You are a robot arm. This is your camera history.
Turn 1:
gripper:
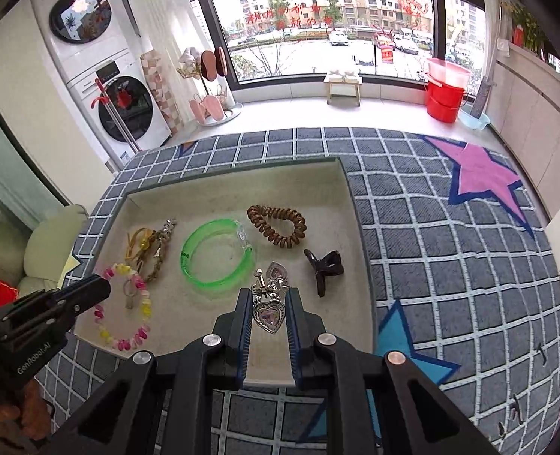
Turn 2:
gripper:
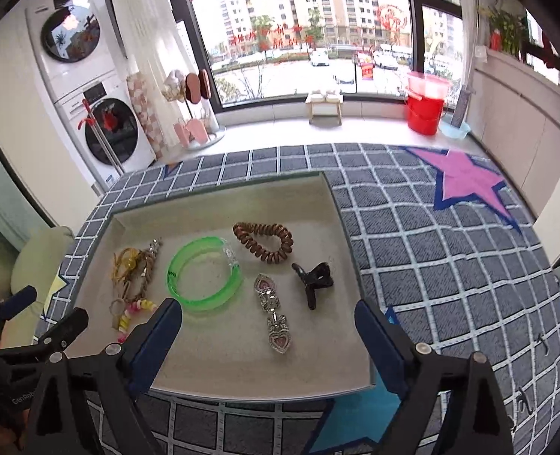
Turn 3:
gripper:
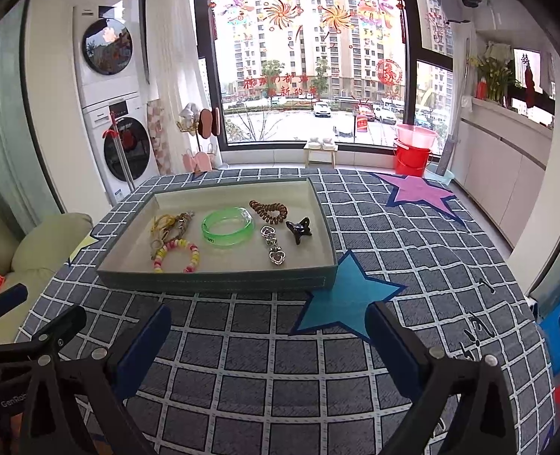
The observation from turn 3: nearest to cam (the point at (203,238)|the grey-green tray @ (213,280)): the grey-green tray @ (213,280)
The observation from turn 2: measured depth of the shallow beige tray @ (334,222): 8.5 in
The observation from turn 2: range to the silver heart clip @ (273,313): 6.9 in
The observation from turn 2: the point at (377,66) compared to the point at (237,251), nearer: the point at (237,251)
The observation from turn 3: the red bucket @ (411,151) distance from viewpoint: 60.4 in
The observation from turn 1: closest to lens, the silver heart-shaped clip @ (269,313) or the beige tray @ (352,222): the silver heart-shaped clip
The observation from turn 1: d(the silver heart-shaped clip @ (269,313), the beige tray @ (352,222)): 4.6 in
